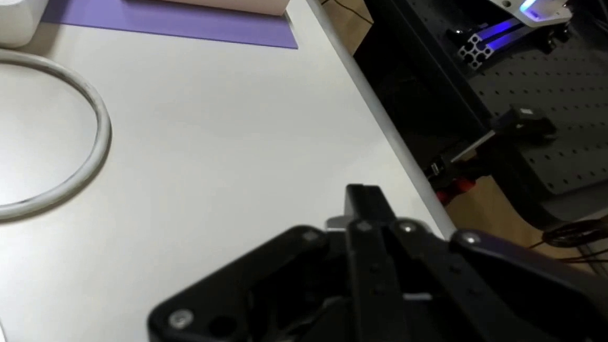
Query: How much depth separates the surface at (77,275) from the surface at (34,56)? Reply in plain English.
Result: 5.9 centimetres.
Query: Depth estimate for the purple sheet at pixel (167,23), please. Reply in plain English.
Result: That's 37.6 centimetres.
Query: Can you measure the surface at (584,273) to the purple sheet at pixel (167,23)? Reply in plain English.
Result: 38.3 centimetres
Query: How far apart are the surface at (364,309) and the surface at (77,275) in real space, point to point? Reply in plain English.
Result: They're about 21.1 centimetres apart.
